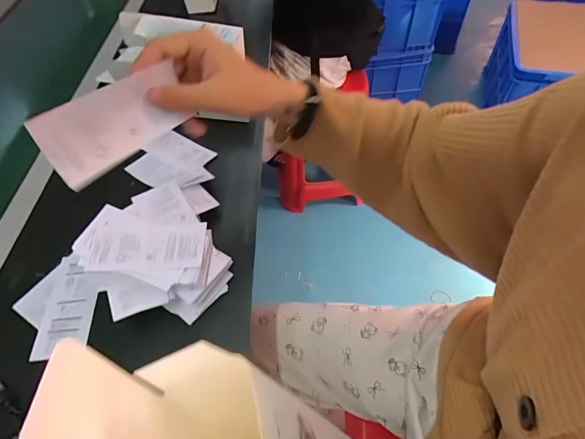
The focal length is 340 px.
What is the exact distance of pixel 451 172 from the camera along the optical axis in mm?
340

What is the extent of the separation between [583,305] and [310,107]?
25.8cm

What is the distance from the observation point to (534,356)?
9.59 inches

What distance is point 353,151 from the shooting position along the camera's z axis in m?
0.370

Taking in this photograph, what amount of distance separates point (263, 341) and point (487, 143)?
383mm

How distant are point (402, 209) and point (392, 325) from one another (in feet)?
0.583

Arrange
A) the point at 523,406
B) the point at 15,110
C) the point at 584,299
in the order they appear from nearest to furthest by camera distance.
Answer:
the point at 584,299 → the point at 523,406 → the point at 15,110

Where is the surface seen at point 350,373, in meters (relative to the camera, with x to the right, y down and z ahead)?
(0.082, 0.215, 0.476)

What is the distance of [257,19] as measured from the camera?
1.022m

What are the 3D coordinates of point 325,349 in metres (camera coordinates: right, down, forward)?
(0.047, 0.185, 0.484)

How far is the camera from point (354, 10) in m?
1.045

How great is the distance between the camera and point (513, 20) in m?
1.599

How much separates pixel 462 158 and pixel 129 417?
0.327 metres

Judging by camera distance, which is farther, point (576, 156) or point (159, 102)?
point (159, 102)

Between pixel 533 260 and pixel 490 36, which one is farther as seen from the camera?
pixel 490 36

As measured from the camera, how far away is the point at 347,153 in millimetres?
370

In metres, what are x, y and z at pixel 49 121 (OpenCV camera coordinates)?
(-0.161, -0.065, 0.225)

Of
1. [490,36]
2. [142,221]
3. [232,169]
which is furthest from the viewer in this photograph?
[490,36]

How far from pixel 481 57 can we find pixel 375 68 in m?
1.094

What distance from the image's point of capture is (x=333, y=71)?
0.983 m

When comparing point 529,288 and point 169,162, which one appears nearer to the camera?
point 529,288

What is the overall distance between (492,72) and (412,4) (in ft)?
2.192

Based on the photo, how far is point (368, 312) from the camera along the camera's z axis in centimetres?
52.5
